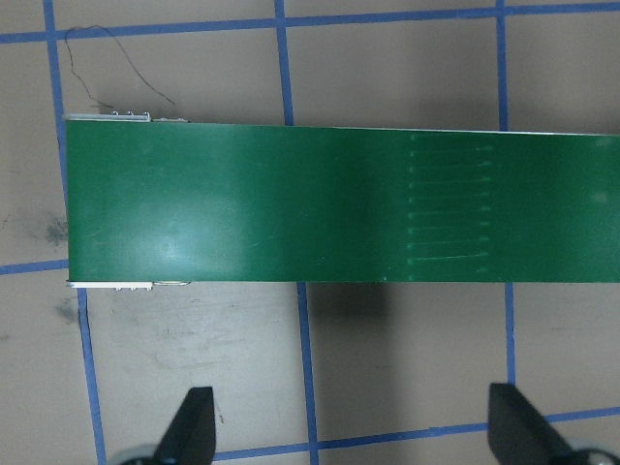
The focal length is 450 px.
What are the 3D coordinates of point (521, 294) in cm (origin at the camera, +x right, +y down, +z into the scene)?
(24.7, 7.5, 53.4)

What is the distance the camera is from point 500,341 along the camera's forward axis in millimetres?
536

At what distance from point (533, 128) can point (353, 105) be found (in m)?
0.21

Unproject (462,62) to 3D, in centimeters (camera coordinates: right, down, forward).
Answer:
(16.8, -19.2, 50.8)

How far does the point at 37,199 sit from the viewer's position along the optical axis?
486 mm

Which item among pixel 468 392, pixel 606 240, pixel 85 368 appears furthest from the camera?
pixel 468 392

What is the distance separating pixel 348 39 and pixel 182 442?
0.47m

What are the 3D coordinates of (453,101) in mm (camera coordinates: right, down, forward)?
(159, -149, 510)

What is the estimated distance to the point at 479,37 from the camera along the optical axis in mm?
507

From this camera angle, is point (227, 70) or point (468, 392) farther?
point (468, 392)

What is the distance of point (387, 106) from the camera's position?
0.51 meters

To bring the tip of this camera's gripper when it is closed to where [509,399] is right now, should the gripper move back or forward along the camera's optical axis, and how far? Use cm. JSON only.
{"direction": "back", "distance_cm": 2.8}

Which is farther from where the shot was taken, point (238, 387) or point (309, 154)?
point (238, 387)

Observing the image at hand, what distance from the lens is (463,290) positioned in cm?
52.8

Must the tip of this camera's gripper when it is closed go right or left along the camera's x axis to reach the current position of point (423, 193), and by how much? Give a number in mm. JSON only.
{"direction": "right", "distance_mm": 97}

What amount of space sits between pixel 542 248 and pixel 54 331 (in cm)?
53.3

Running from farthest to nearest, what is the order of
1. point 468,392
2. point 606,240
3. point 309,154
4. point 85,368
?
1. point 468,392
2. point 85,368
3. point 606,240
4. point 309,154

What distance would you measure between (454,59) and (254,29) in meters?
0.23

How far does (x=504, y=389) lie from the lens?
13.8cm

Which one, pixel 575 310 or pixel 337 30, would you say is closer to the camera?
pixel 337 30

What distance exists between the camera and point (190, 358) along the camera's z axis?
20.12 inches

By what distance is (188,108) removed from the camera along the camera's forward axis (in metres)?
0.49

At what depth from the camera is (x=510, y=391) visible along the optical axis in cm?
13.7

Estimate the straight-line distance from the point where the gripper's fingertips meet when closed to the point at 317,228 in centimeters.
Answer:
28.4

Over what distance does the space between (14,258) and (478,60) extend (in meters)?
0.56

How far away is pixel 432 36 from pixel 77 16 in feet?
1.27

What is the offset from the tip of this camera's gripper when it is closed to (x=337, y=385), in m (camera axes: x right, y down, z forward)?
(0.016, 0.121, 0.365)
